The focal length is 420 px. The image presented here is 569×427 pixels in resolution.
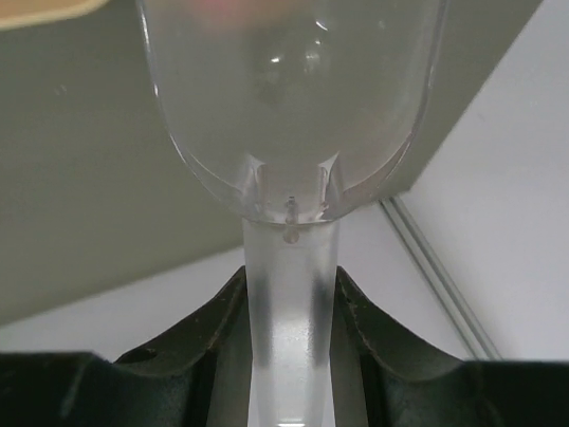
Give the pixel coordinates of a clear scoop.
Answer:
(292, 77)

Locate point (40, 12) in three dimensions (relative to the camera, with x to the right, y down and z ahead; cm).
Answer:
(-11.3, -9.3, 19.6)

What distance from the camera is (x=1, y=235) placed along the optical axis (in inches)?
15.00

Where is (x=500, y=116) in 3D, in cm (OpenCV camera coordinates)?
(27.6, -12.3, 51.3)

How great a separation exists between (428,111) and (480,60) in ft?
0.27

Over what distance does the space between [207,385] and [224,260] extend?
0.60 m

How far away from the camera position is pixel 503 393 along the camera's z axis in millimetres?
32

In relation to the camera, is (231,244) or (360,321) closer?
(360,321)

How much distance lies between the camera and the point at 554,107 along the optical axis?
1.462ft

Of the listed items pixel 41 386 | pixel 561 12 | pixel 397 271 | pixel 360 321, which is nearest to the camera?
pixel 41 386

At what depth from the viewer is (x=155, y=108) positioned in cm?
33.0

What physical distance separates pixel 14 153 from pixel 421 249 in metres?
0.61

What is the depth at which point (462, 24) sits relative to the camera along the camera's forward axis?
1.307 feet

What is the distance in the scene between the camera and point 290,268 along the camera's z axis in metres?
0.12

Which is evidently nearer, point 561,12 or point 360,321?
point 360,321

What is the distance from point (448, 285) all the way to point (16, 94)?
64.1 centimetres

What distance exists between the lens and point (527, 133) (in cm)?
48.6

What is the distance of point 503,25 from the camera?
1.400 feet
